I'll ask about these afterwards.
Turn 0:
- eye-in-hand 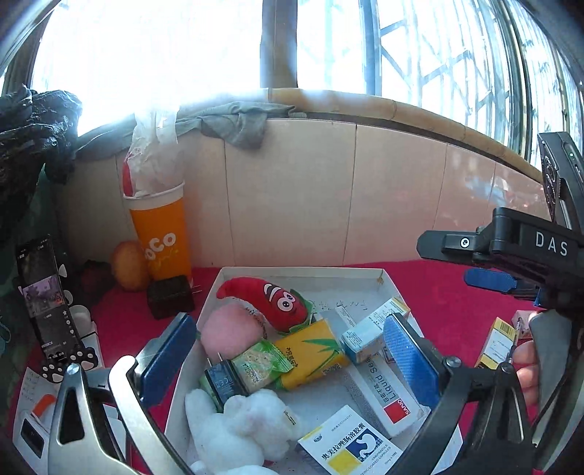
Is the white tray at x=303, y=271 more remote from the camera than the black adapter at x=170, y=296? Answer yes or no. Yes
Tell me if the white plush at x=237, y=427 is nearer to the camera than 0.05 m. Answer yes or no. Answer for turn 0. No
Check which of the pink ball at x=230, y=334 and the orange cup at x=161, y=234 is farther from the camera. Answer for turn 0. The orange cup
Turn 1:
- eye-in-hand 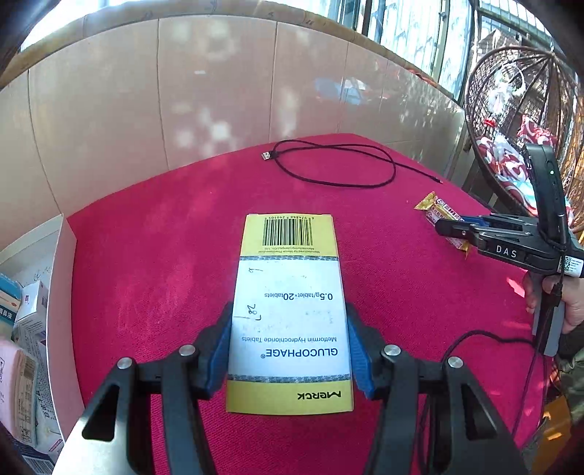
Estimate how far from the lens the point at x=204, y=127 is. ~0.302 m
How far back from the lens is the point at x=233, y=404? ~0.077 m
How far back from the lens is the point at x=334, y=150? ~0.401 m
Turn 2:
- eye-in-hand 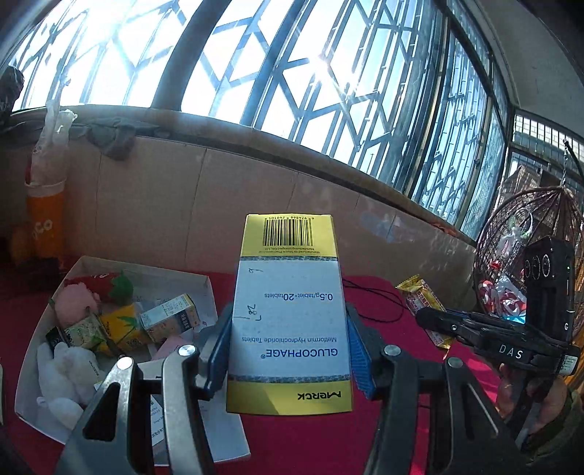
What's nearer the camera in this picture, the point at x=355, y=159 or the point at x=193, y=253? The point at x=193, y=253
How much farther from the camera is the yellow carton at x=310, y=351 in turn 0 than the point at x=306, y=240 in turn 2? 0.068 m
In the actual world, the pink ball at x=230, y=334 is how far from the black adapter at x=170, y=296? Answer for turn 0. ~0.111 m
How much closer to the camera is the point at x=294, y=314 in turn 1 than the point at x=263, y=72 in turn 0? 0.249 m
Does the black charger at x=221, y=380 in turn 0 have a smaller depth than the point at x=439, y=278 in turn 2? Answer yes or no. Yes
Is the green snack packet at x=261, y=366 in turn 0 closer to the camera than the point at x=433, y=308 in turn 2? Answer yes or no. No
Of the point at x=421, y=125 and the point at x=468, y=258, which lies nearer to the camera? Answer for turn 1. The point at x=468, y=258
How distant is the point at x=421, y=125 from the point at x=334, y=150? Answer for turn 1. ~0.758 m
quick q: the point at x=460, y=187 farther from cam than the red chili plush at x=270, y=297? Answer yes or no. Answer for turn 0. Yes
